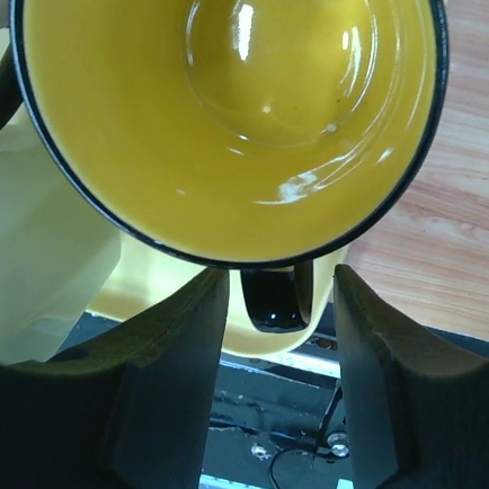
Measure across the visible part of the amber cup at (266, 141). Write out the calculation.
Actual size ≈ 8.4 cm
Opposite edges: (43, 141), (430, 141)
Size in the image = 430 - 43 = 387 px
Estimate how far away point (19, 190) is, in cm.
13.0
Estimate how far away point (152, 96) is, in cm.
12.4
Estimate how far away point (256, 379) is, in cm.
24.4
